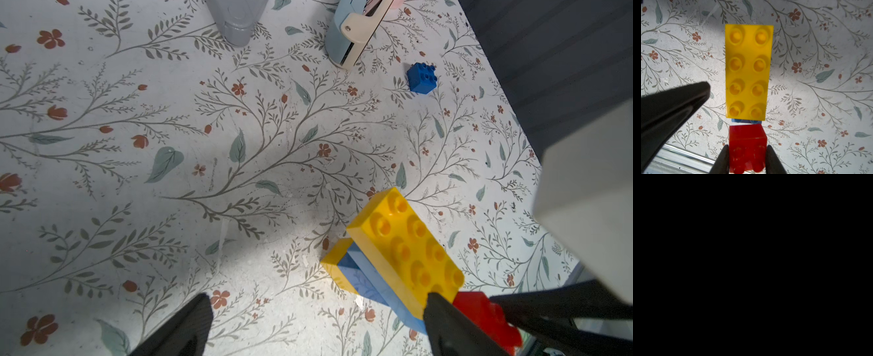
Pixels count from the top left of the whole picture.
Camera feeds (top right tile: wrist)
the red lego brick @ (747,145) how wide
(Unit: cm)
3.0
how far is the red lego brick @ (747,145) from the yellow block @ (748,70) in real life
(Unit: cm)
5.5
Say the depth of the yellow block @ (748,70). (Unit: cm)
7.5
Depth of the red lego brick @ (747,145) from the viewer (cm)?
8.4
